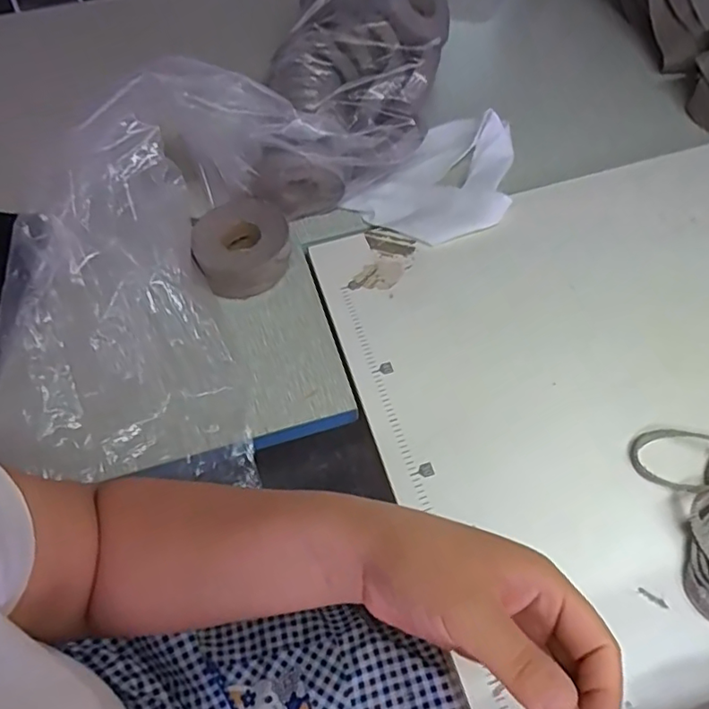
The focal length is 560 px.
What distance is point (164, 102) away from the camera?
1.631 feet

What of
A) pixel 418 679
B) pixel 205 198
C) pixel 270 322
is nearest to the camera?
pixel 418 679

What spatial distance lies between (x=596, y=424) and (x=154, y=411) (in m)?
0.367

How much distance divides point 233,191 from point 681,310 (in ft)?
1.477

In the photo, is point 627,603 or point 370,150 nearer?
point 627,603

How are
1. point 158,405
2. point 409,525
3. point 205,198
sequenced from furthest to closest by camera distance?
point 205,198
point 158,405
point 409,525

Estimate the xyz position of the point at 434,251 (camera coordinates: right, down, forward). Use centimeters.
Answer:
(8.1, -10.5, 56.8)

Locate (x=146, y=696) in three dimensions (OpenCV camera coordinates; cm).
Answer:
(-15.4, 25.3, 41.6)

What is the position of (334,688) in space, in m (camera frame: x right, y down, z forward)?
(-0.015, 0.255, 0.429)

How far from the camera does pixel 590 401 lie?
477 mm

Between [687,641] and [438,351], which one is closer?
[687,641]

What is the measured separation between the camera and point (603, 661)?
9.49 inches

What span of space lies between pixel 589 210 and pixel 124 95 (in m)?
0.448

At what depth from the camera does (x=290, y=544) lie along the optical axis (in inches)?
12.04

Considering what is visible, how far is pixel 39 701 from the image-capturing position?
0.800 feet

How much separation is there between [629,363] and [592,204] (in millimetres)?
185

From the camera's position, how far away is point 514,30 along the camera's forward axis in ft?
2.993

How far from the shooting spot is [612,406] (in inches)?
18.65

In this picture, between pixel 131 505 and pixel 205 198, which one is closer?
pixel 131 505

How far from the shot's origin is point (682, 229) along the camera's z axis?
0.564m

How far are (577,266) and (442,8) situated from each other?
347 millimetres

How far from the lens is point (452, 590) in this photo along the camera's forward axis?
24.7cm

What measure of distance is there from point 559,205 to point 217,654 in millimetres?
530
